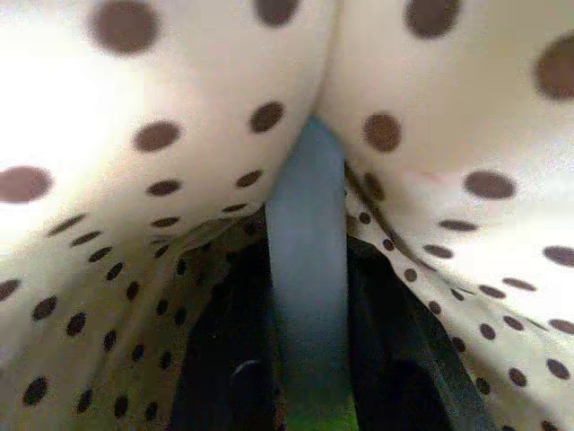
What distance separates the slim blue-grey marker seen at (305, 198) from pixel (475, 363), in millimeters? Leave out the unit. 58
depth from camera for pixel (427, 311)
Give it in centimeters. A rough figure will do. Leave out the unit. 7
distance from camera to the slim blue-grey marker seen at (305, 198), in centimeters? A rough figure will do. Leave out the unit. 7
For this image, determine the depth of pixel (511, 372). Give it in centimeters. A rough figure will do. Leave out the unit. 8
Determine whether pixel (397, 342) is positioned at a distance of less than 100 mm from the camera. Yes.
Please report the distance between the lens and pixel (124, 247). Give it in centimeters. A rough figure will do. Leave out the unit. 7
